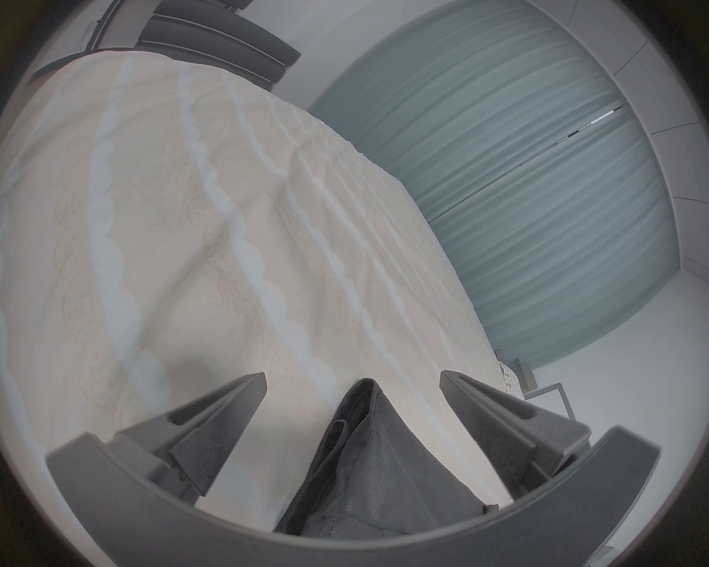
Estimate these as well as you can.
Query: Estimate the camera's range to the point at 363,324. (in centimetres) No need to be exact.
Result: 17 centimetres.
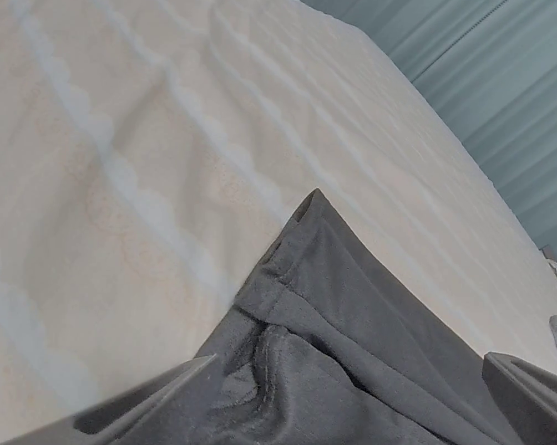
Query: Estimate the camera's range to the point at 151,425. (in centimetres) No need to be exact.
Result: 6 centimetres.
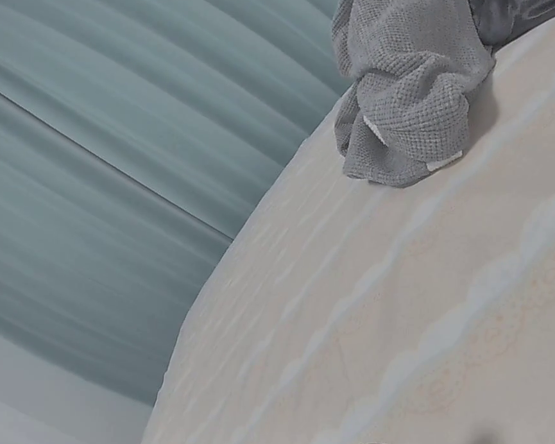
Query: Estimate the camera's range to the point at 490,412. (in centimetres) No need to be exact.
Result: 7 centimetres.
